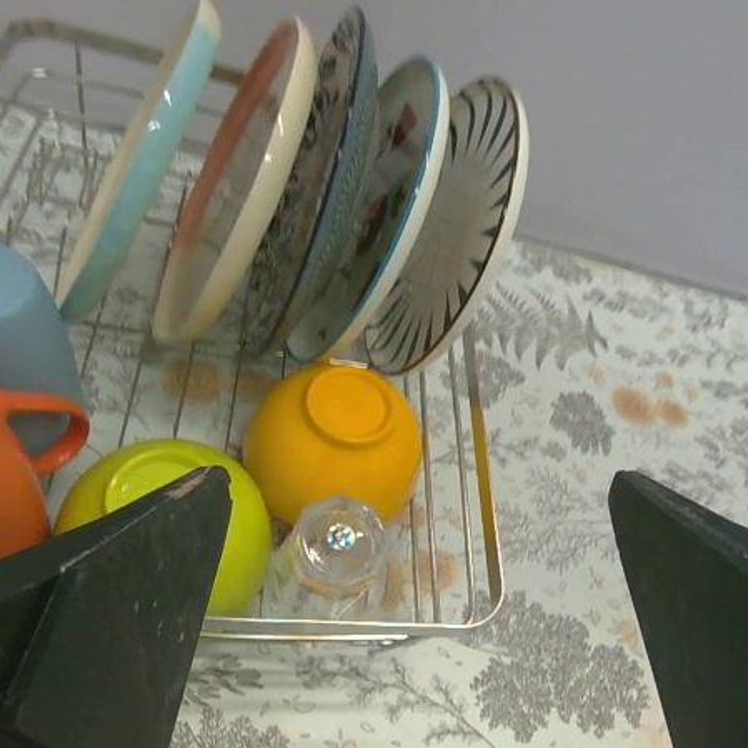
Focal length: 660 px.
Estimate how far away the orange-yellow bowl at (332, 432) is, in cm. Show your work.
True size ≈ 10.3 cm
Opposite edges: (243, 446), (419, 440)
Size in the image = √((419 − 243)² + (446 − 440)²) = 176 px
Depth = focal length × true size / size in the image = 660 × 10.3 / 176 = 38.6 cm
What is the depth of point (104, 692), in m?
0.09
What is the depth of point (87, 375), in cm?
42.2
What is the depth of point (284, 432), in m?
0.36
